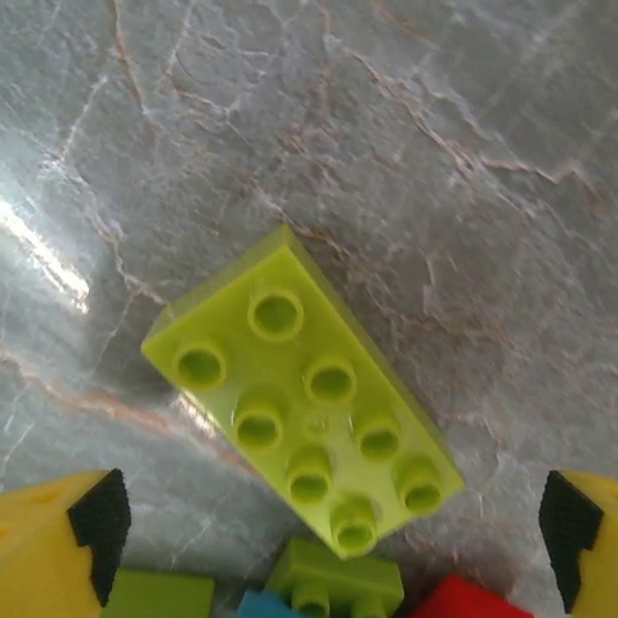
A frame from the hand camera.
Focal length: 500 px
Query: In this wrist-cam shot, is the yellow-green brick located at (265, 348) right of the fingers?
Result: No.
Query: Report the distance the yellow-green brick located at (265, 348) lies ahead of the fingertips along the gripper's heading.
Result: About 8 mm.
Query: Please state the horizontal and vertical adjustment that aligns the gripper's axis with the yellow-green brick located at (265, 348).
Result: 12 mm left; 27 mm up.
